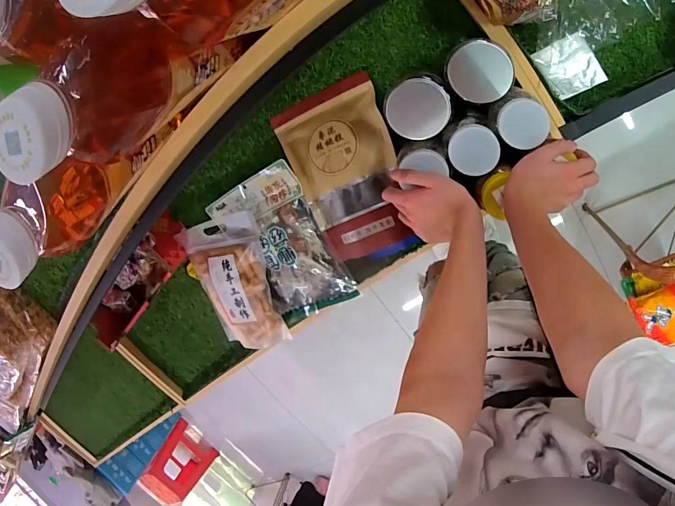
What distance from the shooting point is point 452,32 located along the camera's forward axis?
22.41 inches

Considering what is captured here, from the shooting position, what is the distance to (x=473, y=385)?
33.4cm

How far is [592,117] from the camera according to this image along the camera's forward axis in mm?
559

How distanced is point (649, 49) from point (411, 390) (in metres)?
0.754

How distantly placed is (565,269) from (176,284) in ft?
2.781

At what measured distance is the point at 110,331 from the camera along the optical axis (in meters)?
0.967

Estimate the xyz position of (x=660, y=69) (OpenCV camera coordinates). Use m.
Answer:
(0.571, -0.381, 0.522)

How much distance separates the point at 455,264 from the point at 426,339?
10.6 cm

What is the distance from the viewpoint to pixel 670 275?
0.645 metres

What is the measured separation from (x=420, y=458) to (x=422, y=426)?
0.098ft

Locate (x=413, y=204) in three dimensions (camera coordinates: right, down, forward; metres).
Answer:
(0.102, -0.067, 0.545)

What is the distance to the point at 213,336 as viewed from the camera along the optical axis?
997 millimetres

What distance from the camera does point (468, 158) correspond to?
0.515 m

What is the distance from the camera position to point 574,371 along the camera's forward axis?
28.8cm

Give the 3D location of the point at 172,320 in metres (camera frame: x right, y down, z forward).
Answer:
(-0.434, 0.160, 0.981)

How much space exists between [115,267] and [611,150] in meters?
1.439

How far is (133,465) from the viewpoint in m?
1.727
